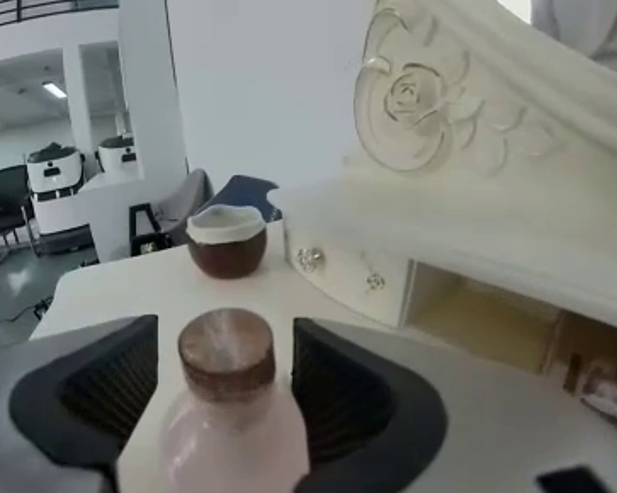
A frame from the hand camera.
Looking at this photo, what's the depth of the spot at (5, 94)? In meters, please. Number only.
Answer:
1.702
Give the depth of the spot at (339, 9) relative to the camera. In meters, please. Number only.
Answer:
0.265
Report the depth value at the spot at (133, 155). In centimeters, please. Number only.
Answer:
196.0
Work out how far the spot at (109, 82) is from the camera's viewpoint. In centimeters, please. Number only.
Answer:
253.1
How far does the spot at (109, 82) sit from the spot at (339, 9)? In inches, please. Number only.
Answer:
168.5
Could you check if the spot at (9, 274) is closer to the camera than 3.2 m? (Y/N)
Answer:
Y
